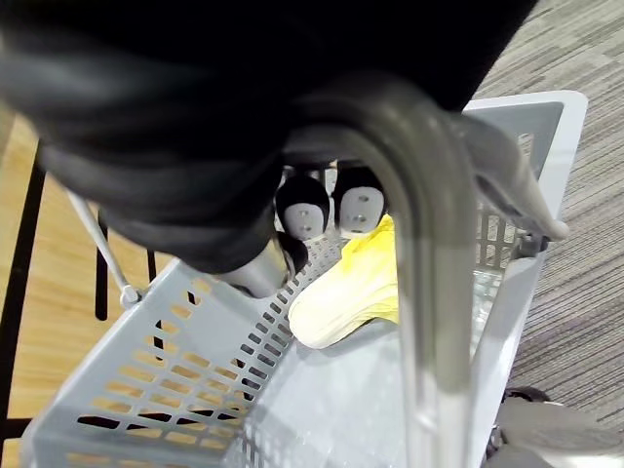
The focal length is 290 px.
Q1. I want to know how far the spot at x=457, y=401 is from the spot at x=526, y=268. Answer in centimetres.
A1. 10 cm.

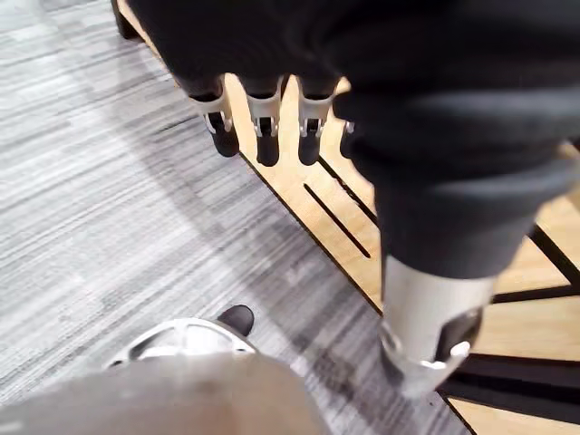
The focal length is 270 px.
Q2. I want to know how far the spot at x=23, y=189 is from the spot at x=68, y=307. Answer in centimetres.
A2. 30 cm.

